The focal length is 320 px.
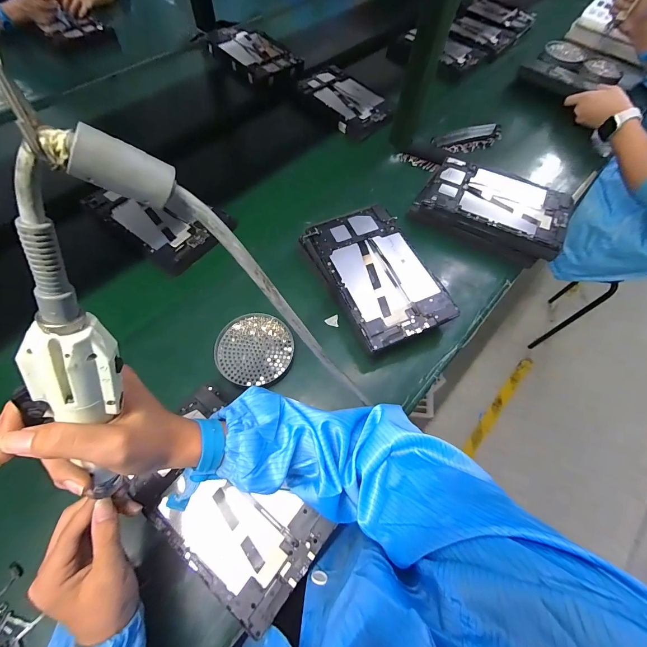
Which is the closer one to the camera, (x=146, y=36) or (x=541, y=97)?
(x=541, y=97)

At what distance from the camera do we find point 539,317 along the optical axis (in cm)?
136.9

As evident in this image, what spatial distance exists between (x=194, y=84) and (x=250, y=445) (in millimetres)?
1070

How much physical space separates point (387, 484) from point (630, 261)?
967 mm

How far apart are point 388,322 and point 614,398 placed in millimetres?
1279

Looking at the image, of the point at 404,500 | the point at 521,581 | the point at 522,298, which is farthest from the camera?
the point at 522,298

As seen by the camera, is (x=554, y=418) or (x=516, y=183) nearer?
(x=516, y=183)

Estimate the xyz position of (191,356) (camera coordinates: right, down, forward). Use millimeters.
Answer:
(-210, 53, 502)

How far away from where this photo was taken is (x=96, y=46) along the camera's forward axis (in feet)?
2.853

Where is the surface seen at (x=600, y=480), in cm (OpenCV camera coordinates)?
(95.4, 54.0, 108.7)

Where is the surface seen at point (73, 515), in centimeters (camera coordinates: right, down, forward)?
(-21.8, 16.8, 27.6)

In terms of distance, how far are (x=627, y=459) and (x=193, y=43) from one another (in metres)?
1.944

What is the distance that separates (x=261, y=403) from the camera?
314 mm

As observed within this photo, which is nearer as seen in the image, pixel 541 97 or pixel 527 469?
pixel 541 97

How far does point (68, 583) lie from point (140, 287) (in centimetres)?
39.7

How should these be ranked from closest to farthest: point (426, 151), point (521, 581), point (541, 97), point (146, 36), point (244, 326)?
point (521, 581) < point (244, 326) < point (426, 151) < point (541, 97) < point (146, 36)

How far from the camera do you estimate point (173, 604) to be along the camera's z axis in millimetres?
358

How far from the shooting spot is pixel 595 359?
1.237m

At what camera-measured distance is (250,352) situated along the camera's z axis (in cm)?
47.8

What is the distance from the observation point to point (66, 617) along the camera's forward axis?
0.262m

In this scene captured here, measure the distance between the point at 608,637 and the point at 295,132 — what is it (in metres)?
0.895

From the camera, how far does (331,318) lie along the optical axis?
517mm

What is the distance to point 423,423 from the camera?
1.177 m
